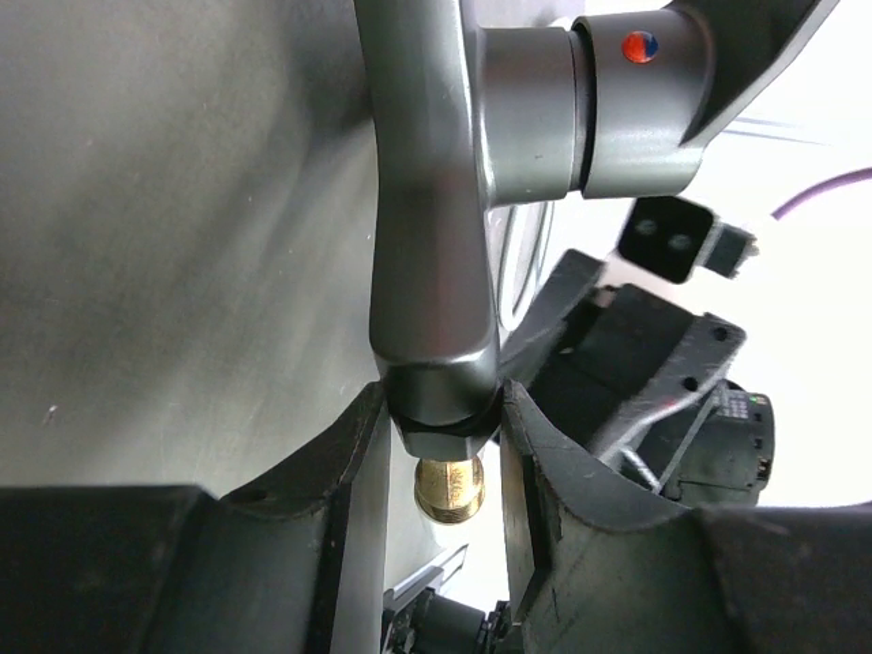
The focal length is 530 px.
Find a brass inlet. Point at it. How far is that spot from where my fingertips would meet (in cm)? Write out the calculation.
Where the fingertips would meet: at (446, 396), depth ≈ 14.9 cm
Brass inlet: at (450, 489), depth ≈ 15.2 cm
Forward = object depth - fingertip depth = 15.2 - 14.9 = 0.3 cm
Right of the fingertips ≈ 0.1 cm
Down from the fingertips ≈ 2.7 cm
Total distance = √(forward² + right² + down²) = √(0.3² + 0.1² + 2.7²) = 2.7 cm
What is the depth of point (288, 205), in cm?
16.8
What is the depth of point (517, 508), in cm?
10.4
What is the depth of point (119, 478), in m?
0.128
